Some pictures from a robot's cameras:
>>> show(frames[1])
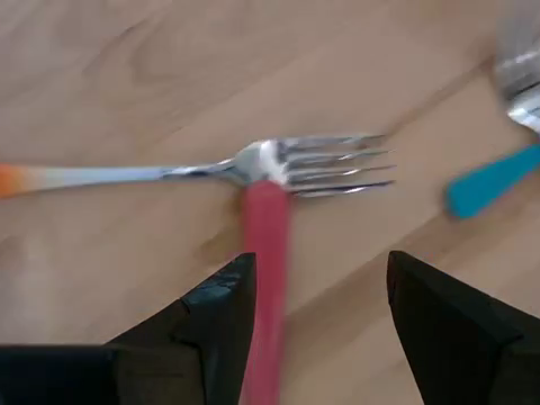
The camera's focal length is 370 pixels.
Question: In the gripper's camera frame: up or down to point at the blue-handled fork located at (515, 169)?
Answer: Up.

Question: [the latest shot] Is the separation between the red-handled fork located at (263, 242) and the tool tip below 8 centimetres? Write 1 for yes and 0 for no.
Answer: 1

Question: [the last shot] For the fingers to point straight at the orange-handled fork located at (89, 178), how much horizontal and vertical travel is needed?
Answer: 9.3 centimetres left, 1.3 centimetres up.

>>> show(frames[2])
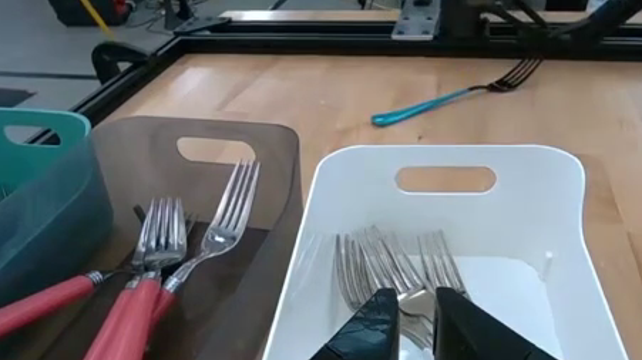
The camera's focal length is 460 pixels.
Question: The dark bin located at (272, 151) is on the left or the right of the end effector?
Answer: Left.

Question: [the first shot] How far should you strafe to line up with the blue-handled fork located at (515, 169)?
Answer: 10.4 centimetres right.

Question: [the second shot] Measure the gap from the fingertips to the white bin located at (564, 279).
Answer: Approx. 17.5 centimetres.

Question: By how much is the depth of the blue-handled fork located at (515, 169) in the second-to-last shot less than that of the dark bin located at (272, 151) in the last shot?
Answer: 11.0 centimetres.

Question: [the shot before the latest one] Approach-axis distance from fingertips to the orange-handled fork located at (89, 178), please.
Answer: Approx. 5.4 centimetres.

